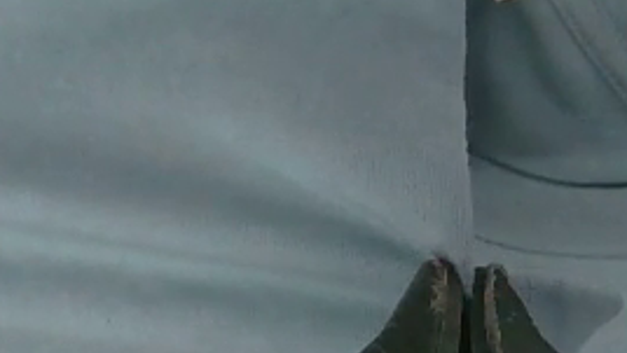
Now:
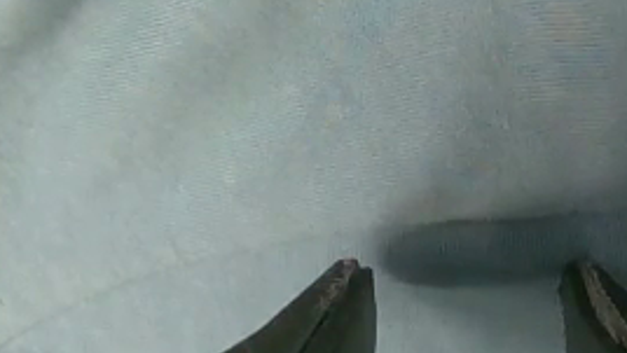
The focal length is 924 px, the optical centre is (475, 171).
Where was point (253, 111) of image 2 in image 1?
out of view
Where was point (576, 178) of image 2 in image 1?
out of view
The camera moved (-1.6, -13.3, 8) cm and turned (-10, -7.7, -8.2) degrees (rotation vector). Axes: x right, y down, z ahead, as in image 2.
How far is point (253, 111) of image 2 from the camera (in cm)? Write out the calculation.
Match in image 1: out of view, so can't triangulate
Estimated depth ≈ 14.9 cm
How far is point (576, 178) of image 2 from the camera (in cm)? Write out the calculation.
Match in image 1: out of view, so can't triangulate
Estimated depth ≈ 13.4 cm
